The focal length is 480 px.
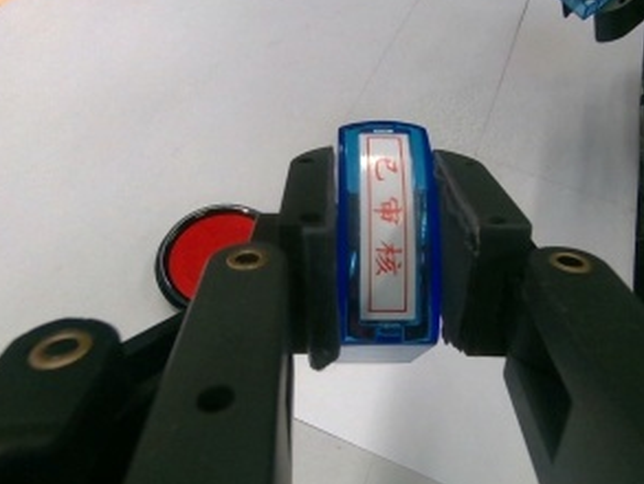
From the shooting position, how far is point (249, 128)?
0.32 metres

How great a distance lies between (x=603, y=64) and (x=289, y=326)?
0.42m

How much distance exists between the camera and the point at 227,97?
0.34 metres

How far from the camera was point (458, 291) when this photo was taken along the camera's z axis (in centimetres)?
9.2

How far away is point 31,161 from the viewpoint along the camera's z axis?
301 mm

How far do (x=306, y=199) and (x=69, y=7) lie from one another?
0.40 meters

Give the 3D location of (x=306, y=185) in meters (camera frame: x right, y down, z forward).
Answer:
(-0.003, -0.012, 0.099)

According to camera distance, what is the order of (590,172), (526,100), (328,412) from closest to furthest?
(328,412), (590,172), (526,100)

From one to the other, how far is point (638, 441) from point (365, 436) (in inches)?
7.14

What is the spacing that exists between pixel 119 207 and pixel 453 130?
0.22m

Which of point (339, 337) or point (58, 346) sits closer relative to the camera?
point (58, 346)

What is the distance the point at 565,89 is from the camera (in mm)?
358

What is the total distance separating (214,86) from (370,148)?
0.27 meters

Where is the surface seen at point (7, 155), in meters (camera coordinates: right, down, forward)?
(-0.194, -0.054, 0.303)

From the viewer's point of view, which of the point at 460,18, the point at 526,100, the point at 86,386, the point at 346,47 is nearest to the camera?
the point at 86,386

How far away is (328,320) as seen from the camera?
93 millimetres

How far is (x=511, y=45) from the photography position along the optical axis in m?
0.39

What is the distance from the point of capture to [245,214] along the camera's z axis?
26.6cm

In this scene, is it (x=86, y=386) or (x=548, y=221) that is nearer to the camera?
(x=86, y=386)

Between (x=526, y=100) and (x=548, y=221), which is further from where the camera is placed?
(x=526, y=100)

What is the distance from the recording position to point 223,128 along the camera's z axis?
1.054 ft

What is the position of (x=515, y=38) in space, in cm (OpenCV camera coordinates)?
(16.4, -17.2, 39.1)

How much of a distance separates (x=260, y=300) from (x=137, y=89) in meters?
0.32
